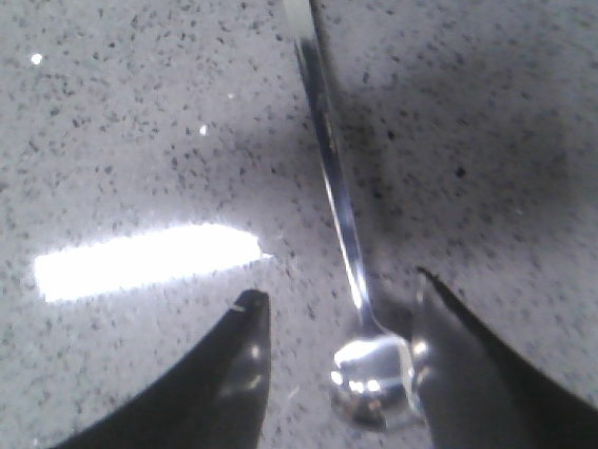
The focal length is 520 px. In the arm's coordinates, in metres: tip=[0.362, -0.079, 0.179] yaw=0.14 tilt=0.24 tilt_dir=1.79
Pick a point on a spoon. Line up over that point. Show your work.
Spoon: pixel (373, 396)
Spot straight below the gripper: (349, 252)
Error right in the image ≈ 0.008 m
Error up in the image ≈ -0.054 m
Image right, in the arm's axes = (cos(yaw), sin(yaw)) = (cos(0.14), sin(0.14)) = (0.990, 0.140)
Image up, in the arm's axes = (-sin(yaw), cos(yaw)) = (-0.140, 0.990)
Move = error right × image right + error up × image up = 0.008 × (0.990, 0.140) + (-0.054) × (-0.140, 0.990) = (0.015, -0.052) m
New position = tip + move = (0.362, -0.079) + (0.015, -0.052) = (0.377, -0.131) m
Distance to move = √(0.015² + (-0.052)²) = 0.054 m
Lined up before the move (within 0.02 m)? 0.054 ≥ 0.02, so no
